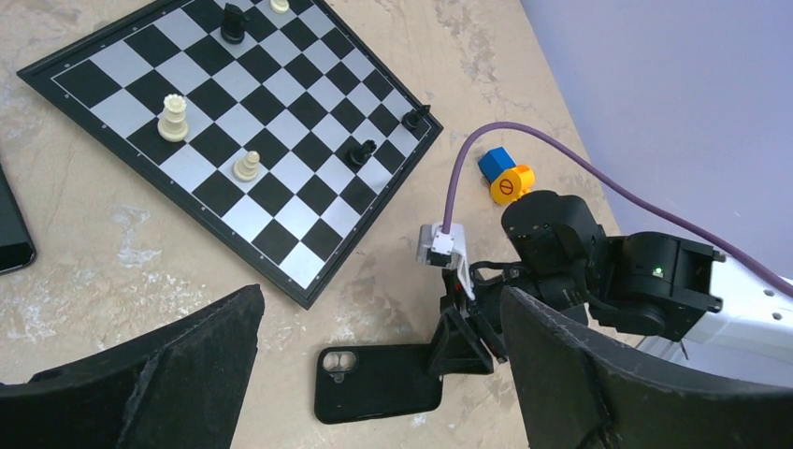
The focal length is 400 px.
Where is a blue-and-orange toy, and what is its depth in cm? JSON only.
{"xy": [511, 178], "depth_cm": 57.6}
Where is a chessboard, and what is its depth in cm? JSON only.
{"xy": [293, 94], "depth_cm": 45.4}
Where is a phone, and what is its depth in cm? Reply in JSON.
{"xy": [18, 250], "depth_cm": 31.2}
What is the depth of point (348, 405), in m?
0.419
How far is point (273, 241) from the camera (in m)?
0.402
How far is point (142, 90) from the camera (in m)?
0.372
